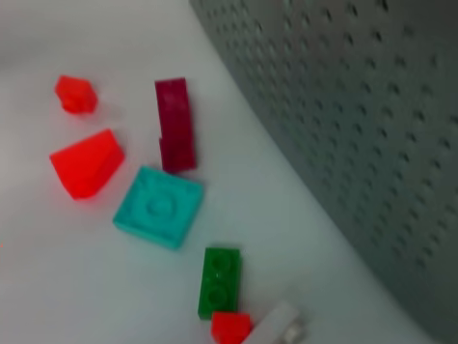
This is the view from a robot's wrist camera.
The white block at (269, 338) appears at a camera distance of two hundred thirty-eight millimetres.
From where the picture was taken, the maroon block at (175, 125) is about two hundred eighty-seven millimetres away.
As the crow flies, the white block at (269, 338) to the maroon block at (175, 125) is one hundred seventeen millimetres.
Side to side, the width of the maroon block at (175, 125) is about sixteen millimetres.
